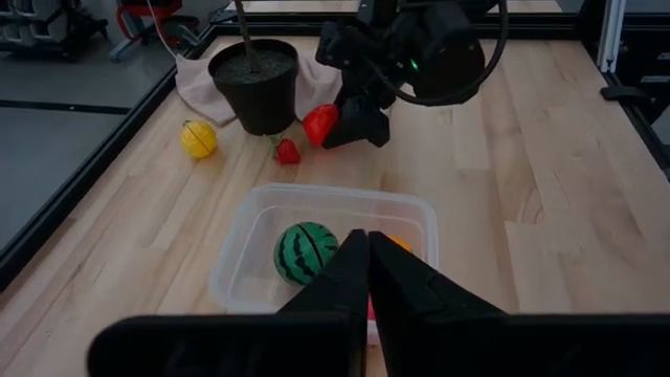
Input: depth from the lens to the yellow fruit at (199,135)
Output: About 45.5 centimeters
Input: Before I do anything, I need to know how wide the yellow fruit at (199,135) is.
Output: About 4.6 centimeters
